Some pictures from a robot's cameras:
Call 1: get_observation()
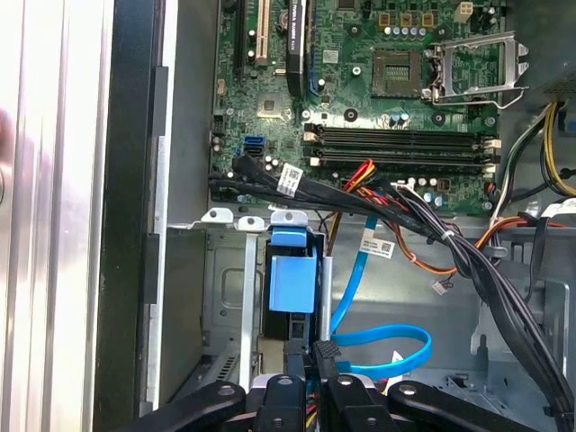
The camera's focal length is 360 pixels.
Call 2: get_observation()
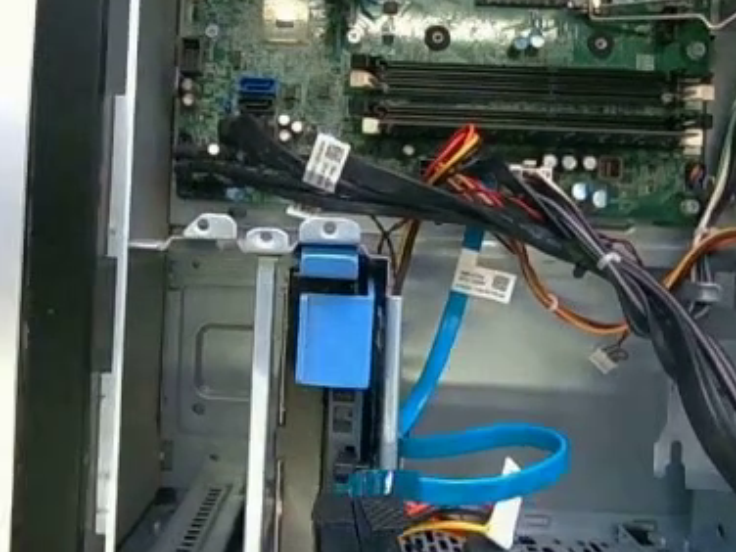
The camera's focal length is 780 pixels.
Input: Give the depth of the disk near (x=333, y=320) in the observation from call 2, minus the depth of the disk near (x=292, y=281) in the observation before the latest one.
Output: 5.4 cm
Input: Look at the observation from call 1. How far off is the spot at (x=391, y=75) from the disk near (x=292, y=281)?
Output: About 22.4 cm
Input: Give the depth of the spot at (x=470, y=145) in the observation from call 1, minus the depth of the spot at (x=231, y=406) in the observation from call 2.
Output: -8.2 cm
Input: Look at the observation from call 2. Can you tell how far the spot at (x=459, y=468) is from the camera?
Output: About 38.4 cm
